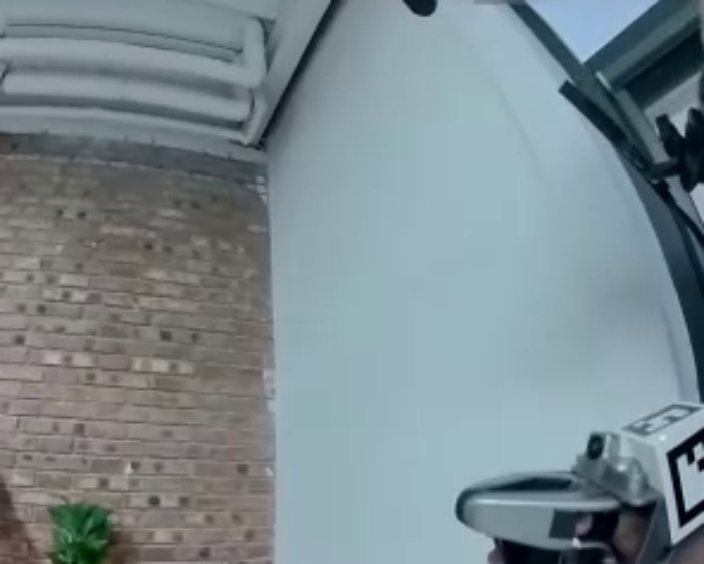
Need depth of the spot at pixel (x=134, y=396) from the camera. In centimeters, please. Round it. 99 centimeters
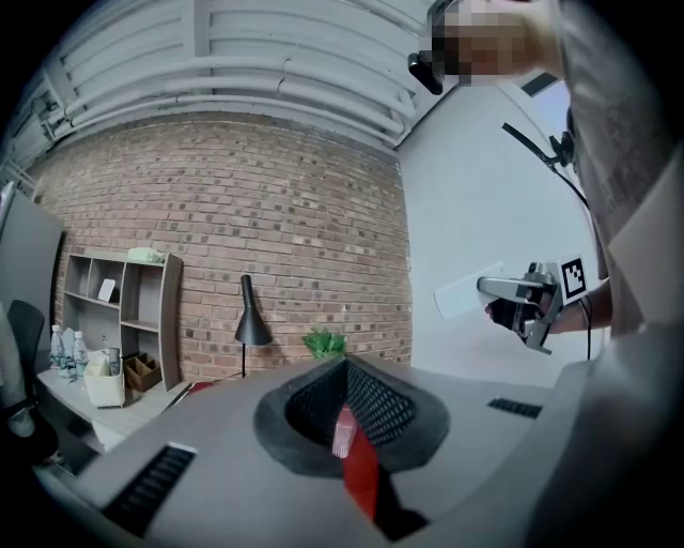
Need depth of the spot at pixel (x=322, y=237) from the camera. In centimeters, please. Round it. 93 centimeters
